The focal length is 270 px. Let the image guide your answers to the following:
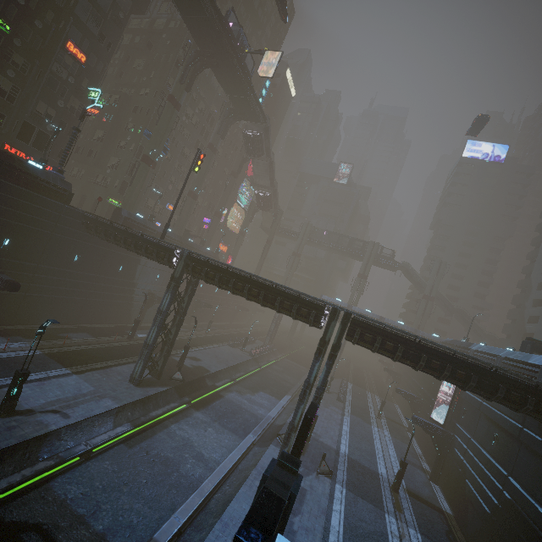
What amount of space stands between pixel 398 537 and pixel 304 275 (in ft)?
210

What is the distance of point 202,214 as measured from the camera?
5994 centimetres

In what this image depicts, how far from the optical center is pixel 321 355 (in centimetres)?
1850

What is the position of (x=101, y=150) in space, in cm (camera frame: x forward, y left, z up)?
(4031, 2526, 1795)

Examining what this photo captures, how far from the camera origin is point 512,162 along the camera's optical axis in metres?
70.5

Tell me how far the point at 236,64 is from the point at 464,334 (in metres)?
73.0

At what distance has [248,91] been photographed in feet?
136

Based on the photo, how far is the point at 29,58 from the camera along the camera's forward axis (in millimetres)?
28188

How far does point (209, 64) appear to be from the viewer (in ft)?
124

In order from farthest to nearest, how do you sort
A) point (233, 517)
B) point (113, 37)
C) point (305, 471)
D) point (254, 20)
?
point (254, 20) → point (113, 37) → point (305, 471) → point (233, 517)

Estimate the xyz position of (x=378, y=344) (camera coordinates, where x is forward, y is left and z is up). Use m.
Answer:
(17.14, -6.83, -4.63)

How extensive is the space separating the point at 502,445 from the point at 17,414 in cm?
3097

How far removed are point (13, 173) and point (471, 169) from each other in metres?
92.1

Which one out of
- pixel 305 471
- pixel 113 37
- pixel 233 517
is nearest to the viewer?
pixel 233 517

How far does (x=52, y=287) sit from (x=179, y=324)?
13425 millimetres

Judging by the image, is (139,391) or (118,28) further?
(118,28)

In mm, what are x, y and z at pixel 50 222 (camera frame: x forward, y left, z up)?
(24641, 20059, 4428)

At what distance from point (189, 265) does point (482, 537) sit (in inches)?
1096

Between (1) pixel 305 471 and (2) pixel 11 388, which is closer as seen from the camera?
(2) pixel 11 388

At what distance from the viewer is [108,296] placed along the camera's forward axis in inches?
1293

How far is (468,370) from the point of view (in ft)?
51.6

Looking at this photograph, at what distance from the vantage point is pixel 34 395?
17.0 m

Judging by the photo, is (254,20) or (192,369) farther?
(254,20)
